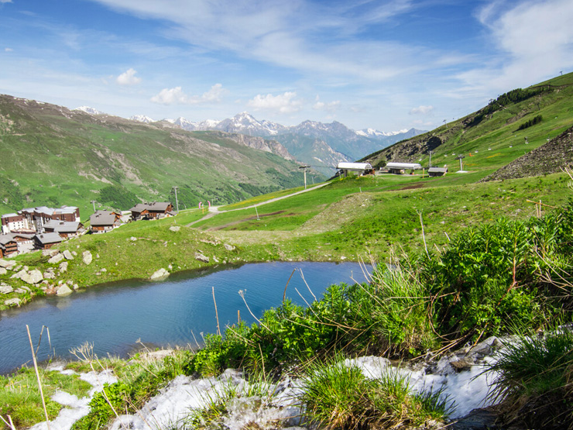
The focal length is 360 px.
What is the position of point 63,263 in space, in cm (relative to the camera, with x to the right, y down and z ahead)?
(-2607, 574, 3864)

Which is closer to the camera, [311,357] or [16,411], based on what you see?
[311,357]

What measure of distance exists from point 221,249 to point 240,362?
128ft

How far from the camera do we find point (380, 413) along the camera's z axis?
492 centimetres

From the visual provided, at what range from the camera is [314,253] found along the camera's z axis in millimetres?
43526

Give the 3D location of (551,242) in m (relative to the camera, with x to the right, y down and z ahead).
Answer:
(4.99, 0.57, 7.32)

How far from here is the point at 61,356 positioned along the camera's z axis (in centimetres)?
2197

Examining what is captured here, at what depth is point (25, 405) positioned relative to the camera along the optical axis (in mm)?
10809

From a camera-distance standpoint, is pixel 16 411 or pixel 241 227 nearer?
pixel 16 411

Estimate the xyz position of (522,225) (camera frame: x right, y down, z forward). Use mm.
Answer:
(4587, 257, 7535)

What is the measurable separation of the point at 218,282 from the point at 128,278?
39.2 ft

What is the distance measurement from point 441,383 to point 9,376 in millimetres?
23648

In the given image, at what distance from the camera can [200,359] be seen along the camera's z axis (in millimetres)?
8738

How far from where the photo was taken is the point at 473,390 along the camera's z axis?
553cm

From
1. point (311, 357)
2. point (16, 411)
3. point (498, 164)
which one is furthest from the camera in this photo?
point (498, 164)

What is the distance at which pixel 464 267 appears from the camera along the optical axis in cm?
723

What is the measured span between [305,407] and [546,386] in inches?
131

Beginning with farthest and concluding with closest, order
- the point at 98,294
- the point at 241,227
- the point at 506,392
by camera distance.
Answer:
the point at 241,227 → the point at 98,294 → the point at 506,392

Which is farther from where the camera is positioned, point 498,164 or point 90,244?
point 498,164

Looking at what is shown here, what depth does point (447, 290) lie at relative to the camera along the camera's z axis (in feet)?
25.1

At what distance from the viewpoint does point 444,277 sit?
25.0 feet

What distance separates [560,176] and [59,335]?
47378mm

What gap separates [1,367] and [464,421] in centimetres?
2755
